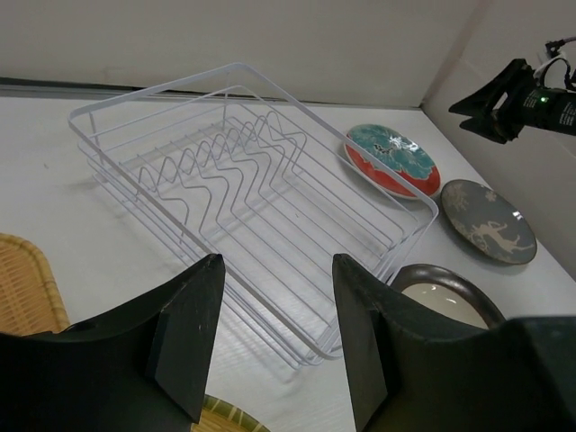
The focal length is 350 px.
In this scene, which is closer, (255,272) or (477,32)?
(255,272)

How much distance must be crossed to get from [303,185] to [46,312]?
412mm

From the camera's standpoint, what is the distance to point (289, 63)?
733 millimetres

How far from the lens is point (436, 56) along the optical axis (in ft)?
2.92

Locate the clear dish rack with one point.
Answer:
(243, 189)

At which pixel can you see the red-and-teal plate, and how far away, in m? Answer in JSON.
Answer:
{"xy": [392, 158], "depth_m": 0.743}

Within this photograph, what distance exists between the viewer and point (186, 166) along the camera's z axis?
1.846ft

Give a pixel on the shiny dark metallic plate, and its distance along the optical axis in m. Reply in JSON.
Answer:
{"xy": [445, 297], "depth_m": 0.537}

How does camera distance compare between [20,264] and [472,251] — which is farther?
[472,251]

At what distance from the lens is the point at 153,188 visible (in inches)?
20.27

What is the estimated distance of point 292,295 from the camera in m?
0.48

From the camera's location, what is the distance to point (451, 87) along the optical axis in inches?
36.86

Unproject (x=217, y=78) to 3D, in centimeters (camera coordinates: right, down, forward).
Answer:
(-14.6, -28.3, 69.8)

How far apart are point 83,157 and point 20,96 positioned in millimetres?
160

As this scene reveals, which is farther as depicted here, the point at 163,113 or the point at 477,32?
the point at 477,32

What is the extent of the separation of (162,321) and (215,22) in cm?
65.3

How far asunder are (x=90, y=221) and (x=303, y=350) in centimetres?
31.6

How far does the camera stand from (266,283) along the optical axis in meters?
0.48

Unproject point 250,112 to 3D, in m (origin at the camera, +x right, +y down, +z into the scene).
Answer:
(-0.079, -0.215, 0.694)

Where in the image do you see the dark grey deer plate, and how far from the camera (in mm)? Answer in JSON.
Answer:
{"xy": [488, 219], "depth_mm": 717}

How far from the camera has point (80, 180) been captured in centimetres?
48.2
